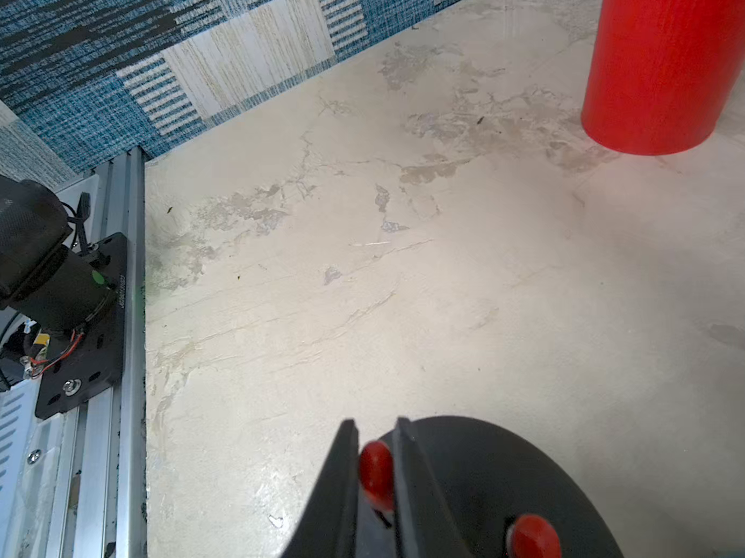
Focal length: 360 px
> What distance separates the red sleeve from the camera?
About 8.3 cm.
